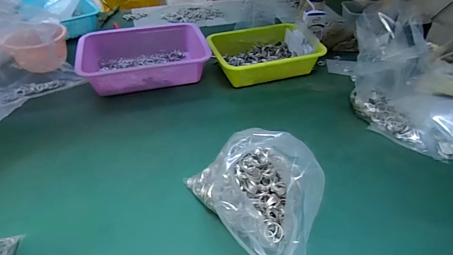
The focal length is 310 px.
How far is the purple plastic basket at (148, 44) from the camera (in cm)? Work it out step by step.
Endpoints: (74, 68), (211, 52)
Actual size ≈ 35.6 cm
Apparent size = √((211 − 74)² + (68 − 52)²) = 138 px
Depth = focal length × actual size / apparent size = 310 × 35.6 / 138 = 80.0 cm
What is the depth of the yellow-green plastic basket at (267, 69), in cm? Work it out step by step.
Endpoints: (219, 66), (325, 46)
Actual size ≈ 28.3 cm
Apparent size = √((325 − 219)² + (66 − 46)²) = 108 px
Depth = focal length × actual size / apparent size = 310 × 28.3 / 108 = 81.2 cm
